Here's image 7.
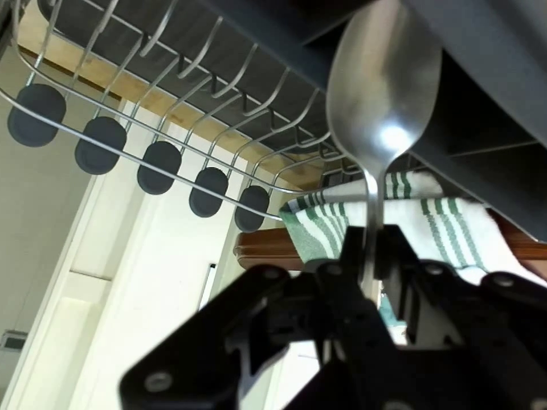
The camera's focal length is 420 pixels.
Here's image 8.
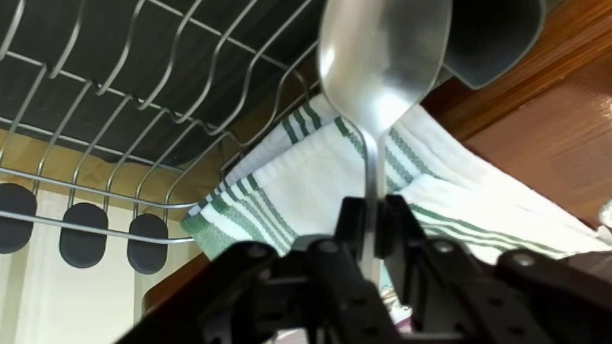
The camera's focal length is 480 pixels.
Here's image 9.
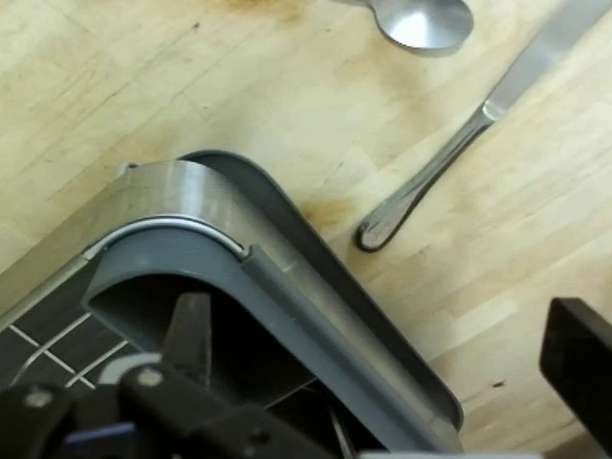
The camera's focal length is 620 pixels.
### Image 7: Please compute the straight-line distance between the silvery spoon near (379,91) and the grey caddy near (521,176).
roughly 13.0 cm

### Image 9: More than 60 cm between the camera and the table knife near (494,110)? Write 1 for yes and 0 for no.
0

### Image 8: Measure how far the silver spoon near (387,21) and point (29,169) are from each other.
roughly 37.7 cm

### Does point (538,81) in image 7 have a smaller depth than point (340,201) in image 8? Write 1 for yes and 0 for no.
1

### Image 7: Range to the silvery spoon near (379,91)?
roughly 15.0 cm

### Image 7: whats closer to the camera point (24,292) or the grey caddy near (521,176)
the grey caddy near (521,176)

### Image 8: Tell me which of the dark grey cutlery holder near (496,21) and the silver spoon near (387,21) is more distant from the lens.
the dark grey cutlery holder

